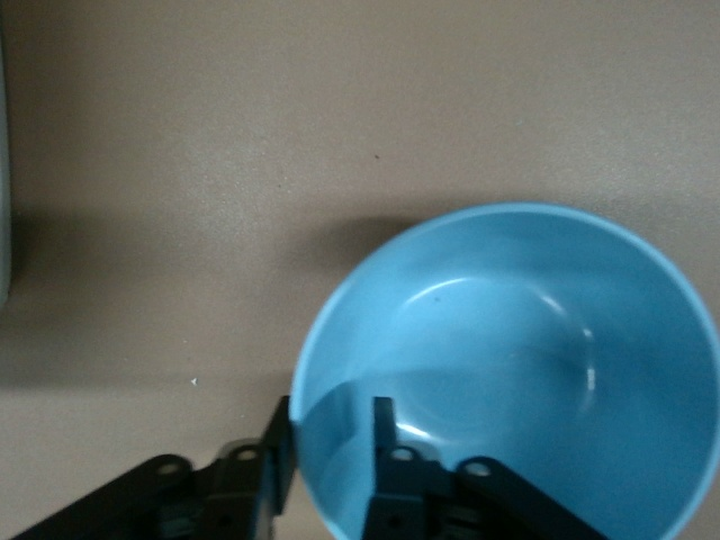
How far from the camera would you say the bowl at pixel (529, 371) is? Report lengths in cm.
17.6 cm
Between the bowl at pixel (529, 371) and the spot at (252, 66), what's the distance? Report lengths in cm.
16.5 cm
Compare the depth of the spot at (312, 333) and the spot at (8, 164). Which is farther?
The spot at (8, 164)
